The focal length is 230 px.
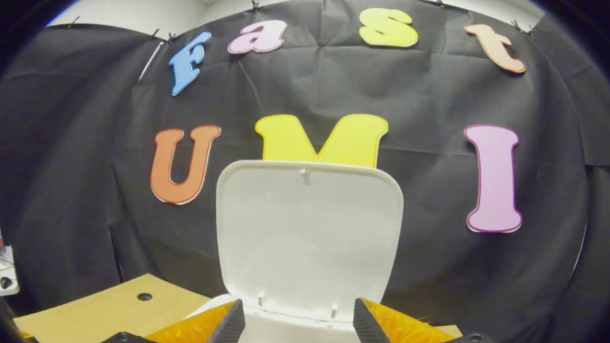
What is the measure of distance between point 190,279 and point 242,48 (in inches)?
37.49

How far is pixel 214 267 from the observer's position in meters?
0.595

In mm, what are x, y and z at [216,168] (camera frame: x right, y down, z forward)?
(-262, -17, 640)

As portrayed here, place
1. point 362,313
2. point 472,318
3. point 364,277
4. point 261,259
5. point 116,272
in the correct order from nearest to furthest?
1. point 362,313
2. point 364,277
3. point 261,259
4. point 472,318
5. point 116,272

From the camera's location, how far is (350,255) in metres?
0.204

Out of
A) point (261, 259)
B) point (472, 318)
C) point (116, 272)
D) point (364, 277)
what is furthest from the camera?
point (116, 272)

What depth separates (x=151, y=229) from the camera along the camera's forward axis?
680 millimetres

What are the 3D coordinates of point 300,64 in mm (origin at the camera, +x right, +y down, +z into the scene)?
(-12, -375, 621)

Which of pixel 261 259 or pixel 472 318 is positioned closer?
pixel 261 259

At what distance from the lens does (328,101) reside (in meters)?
0.575

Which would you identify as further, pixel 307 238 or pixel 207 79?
pixel 207 79

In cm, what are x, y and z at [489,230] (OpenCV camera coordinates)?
(44.6, 13.6, 38.7)

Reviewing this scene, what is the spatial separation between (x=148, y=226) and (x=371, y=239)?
836 millimetres

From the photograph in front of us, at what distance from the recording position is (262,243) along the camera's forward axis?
22.5cm

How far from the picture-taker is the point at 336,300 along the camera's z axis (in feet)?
0.681

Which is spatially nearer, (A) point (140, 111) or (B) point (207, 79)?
(B) point (207, 79)

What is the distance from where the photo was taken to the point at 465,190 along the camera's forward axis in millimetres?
432

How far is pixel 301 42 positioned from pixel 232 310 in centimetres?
79.2

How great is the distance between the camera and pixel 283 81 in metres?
0.623

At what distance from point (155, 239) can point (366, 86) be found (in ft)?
2.971

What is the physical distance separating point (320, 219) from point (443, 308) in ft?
1.735

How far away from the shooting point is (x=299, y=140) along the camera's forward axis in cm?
57.9

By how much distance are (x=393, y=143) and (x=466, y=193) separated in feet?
0.735
